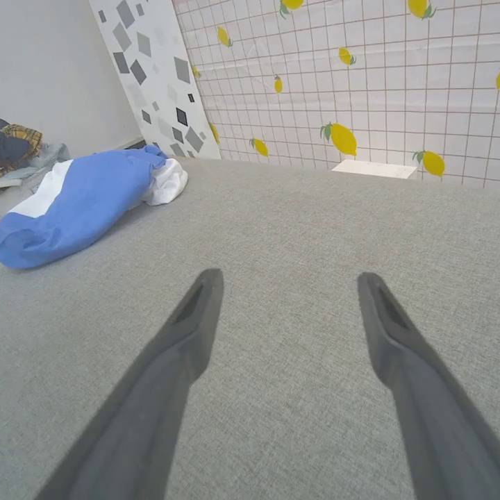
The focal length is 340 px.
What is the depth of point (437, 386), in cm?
6.9
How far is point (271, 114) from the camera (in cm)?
109.5
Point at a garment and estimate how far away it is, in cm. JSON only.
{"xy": [94, 185], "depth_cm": 43.2}
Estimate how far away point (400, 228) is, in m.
0.310
